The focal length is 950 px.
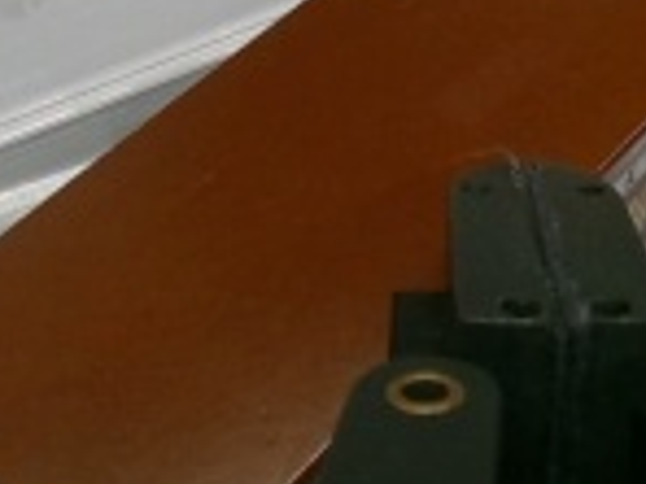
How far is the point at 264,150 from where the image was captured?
0.381ft

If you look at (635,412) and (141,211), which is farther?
(141,211)

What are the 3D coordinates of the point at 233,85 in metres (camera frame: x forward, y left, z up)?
(0.123, 0.011, 0.020)

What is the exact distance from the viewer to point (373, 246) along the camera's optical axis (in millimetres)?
106

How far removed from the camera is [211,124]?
11.9 cm

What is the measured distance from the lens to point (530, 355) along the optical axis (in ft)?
0.257

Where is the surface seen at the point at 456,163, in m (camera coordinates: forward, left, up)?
(0.113, -0.016, 0.010)

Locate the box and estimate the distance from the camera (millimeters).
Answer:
(482, 76), 122 millimeters

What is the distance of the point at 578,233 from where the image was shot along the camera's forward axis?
91 millimetres

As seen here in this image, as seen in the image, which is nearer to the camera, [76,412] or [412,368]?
[412,368]

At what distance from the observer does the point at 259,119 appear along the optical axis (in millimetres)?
119

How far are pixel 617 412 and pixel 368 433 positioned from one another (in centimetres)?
2.3

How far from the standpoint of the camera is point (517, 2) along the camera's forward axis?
130mm

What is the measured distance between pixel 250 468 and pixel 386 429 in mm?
29

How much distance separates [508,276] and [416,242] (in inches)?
0.88

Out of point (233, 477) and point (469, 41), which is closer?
point (233, 477)

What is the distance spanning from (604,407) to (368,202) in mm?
42

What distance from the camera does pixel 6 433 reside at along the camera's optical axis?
3.81 inches
